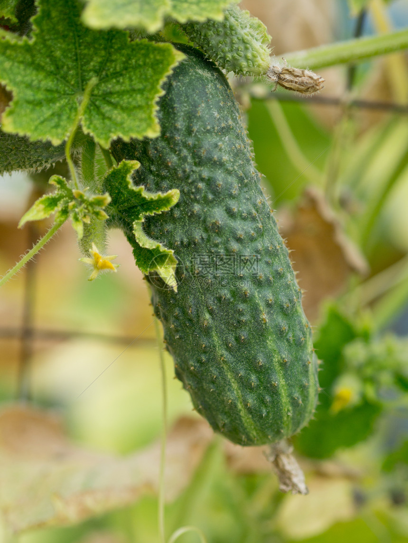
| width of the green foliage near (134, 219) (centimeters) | 2.0 |
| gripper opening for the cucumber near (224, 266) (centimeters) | 3.9 |
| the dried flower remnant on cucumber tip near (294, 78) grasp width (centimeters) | 0.6 |
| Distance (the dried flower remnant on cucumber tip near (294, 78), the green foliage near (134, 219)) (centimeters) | 5.8 |
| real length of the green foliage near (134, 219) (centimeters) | 3.6 |
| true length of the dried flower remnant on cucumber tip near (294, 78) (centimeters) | 1.6 |
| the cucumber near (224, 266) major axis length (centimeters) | 11.2 |
